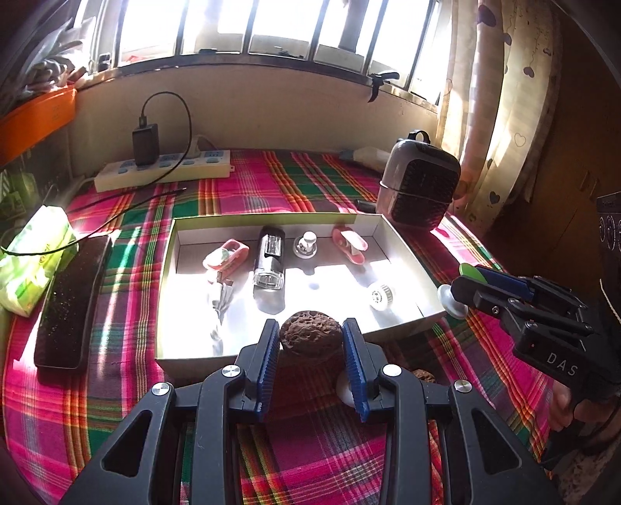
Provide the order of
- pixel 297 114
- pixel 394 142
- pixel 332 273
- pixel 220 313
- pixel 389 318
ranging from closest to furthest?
pixel 220 313, pixel 389 318, pixel 332 273, pixel 297 114, pixel 394 142

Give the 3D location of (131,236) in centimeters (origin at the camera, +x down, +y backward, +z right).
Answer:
(-3.3, -22.5, -21.2)

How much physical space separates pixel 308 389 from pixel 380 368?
9.9cm

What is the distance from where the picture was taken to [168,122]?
35.8cm

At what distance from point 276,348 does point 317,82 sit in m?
0.525

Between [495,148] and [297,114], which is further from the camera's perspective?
[495,148]

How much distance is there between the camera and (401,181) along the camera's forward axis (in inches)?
11.22

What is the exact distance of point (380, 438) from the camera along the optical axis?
0.137 meters

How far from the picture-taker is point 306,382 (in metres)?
0.162

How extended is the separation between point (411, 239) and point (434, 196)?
0.073 m

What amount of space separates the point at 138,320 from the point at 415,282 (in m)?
0.272

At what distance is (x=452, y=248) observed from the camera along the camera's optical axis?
0.347 meters

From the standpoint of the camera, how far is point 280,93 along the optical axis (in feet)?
1.326

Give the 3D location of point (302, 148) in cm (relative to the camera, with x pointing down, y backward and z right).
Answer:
(-27.0, -51.4, -1.8)

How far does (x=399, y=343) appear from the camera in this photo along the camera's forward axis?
20.0cm

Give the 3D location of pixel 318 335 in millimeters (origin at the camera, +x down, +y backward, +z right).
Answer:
(32, -106, 4)

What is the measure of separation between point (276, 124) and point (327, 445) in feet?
1.781

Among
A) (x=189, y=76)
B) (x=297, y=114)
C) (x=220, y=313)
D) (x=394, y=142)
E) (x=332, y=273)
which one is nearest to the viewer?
(x=220, y=313)

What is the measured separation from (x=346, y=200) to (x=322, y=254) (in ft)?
0.508

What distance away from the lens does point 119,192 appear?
286mm

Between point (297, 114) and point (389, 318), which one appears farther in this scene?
point (297, 114)

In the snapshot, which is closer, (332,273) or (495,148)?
(332,273)

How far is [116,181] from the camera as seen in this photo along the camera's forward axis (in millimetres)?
283
